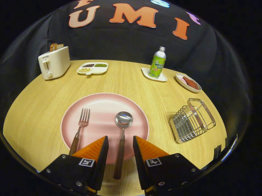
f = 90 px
Estimate depth: the fork at (83, 122).
(A) 7.2 inches (B) 10.9 inches
Answer:
A
Estimate depth: the spoon at (124, 122).
(A) 4.8 inches (B) 7.7 inches (C) 1.9 inches (D) 3.0 inches
Answer:
B
Estimate depth: the pink plate at (105, 102).
(A) 5.9 inches (B) 3.6 inches (C) 9.8 inches
Answer:
C
Estimate depth: the green soda bottle at (157, 63).
(A) 8.5 inches (B) 15.0 inches
Answer:
B
Estimate depth: the point at (185, 65).
(A) 90.7 inches (B) 27.8 inches (C) 50.2 inches
Answer:
B
Estimate depth: the point at (155, 111).
(A) 5.5 inches (B) 2.9 inches (C) 1.5 inches (D) 10.5 inches
Answer:
D
Which one is less deep in the scene, the point at (178, 127) or the cream toaster at (54, 63)?
(A) the cream toaster at (54, 63) (B) the point at (178, 127)
Answer:
B
The point at (187, 148) farther than the point at (50, 141) by?
(A) 3.9 inches (B) 2.0 inches
Answer:
B
